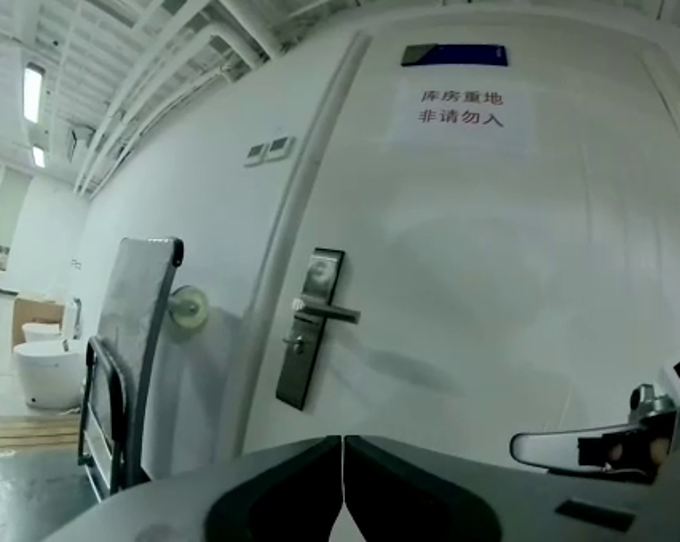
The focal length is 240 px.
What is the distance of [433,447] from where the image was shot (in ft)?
0.996

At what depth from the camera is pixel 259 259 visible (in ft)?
2.013

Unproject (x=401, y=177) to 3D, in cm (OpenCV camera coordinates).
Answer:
(12.3, -19.2, 48.2)

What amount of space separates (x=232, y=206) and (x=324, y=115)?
0.400m

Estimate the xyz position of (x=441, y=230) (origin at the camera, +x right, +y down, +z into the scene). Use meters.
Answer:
(0.178, -0.076, 0.415)

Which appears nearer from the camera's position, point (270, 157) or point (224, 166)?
point (270, 157)

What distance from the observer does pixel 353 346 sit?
0.418 m

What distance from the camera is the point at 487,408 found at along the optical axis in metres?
0.294

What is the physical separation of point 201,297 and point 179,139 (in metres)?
1.290

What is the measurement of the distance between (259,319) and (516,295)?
0.520 metres

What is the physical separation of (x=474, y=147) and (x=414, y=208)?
0.183m

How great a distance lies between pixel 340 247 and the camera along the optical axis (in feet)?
1.615

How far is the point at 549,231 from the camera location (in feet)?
1.102

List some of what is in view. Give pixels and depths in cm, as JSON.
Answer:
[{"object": "lock plate", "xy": [308, 327], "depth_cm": 45.6}, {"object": "paper notice", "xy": [460, 107], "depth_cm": 47.6}]

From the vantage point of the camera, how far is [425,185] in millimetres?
454

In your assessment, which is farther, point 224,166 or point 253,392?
point 224,166

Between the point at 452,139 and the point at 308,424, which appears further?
the point at 452,139

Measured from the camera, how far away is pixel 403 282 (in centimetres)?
41.7
